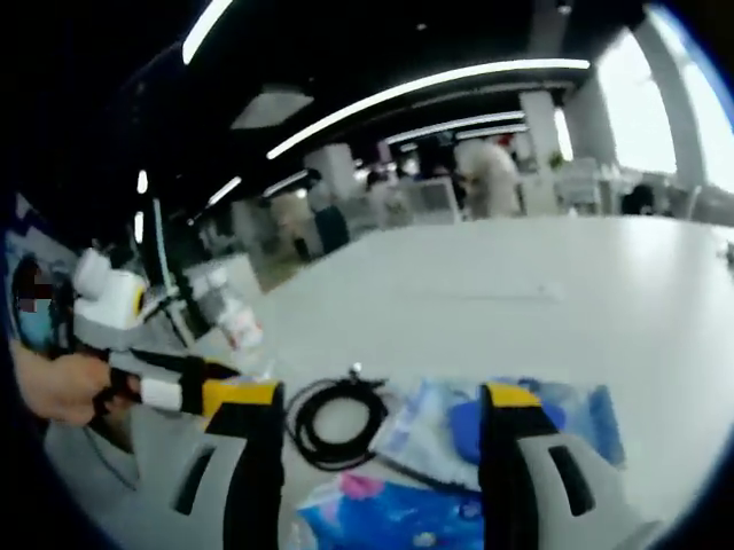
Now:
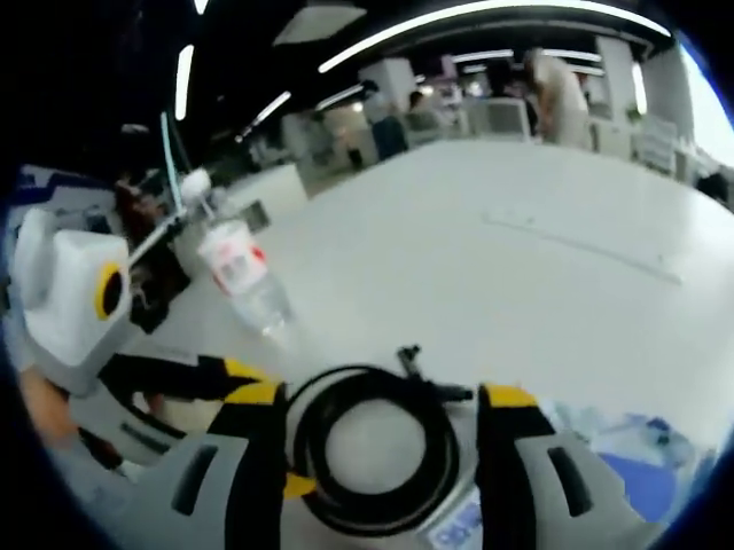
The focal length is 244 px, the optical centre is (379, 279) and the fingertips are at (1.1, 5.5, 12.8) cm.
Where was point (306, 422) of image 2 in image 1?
[299, 418]
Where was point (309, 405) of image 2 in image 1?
[299, 411]
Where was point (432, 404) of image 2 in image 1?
[371, 394]
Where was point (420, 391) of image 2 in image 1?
[363, 388]
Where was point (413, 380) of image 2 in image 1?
[358, 384]
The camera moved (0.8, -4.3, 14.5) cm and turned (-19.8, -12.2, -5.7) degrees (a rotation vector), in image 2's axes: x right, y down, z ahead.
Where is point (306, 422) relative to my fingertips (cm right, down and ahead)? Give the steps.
Same point in image 1: (299, 418)
Lens distortion: large, but it mostly cancels out here
With the camera's turn undone = (299, 418) rotated by (19.8, 12.2, 5.7) degrees = (352, 313)
Shift in y = 313 − 422 = -109 px
Pixels from centre = 313 − 279 = 34 px
Depth = (focal length × move down − pixels from centre × move ahead) ÷ shift = (244 × (-4.3) − 34 × 14.5) ÷ (-109) = (-1049.2 − 493) ÷ (-109) = -1542.2 ÷ (-109) = 14.1 cm
Right of the camera ≈ -5.0 cm
Down from the camera ≈ 9.8 cm
Offset = (right, down, depth) − fingertips = (-5.0, 9.8, 14.1) − (1.1, 5.5, 12.8) = (-6.1, 4.3, 1.3) cm
Between the fingers? no
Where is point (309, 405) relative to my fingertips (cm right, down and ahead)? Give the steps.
Same point in image 1: (299, 411)
Lens distortion: too large to triangulate
Depth by eye ≈ 15.2 cm
Right of the camera ≈ -5.0 cm
Down from the camera ≈ 9.0 cm
Offset = (right, down, depth) − fingertips = (-5.0, 9.0, 15.2) − (1.1, 5.5, 12.8) = (-6.1, 3.5, 2.4) cm
Between the fingers? no
